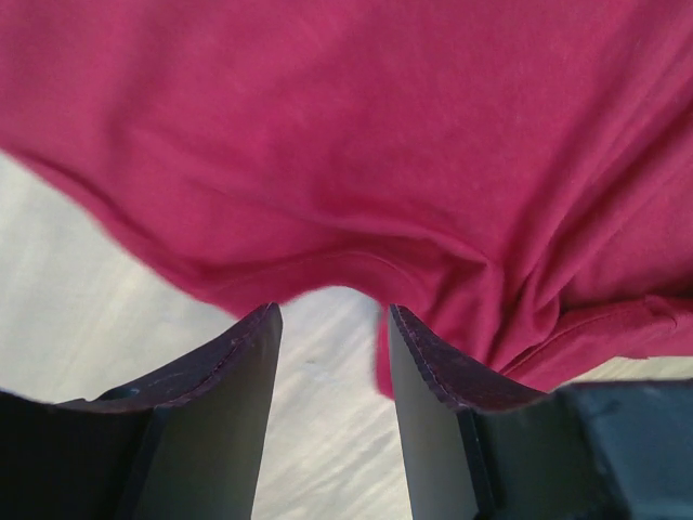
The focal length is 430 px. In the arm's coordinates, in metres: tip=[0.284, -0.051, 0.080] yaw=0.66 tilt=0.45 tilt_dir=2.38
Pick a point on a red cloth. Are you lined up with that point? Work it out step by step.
Red cloth: pixel (472, 163)
Going straight down, the gripper lands at: (347, 242)
Offset right in the image ≈ 0.057 m
Offset up in the image ≈ 0.039 m
Image right, in the arm's axes = (cos(yaw), sin(yaw)) = (cos(0.66), sin(0.66)) = (0.790, 0.613)
Image up, in the arm's axes = (-sin(yaw), cos(yaw)) = (-0.613, 0.790)
Move = offset right × image right + offset up × image up = 0.057 × (0.790, 0.613) + 0.039 × (-0.613, 0.790) = (0.021, 0.066) m
Goal = tip + move = (0.284, -0.051) + (0.021, 0.066) = (0.305, 0.015) m
Distance to move = √(0.021² + 0.066²) = 0.069 m
Lined up (within 0.02 m)? 0.069 ≥ 0.02, so no
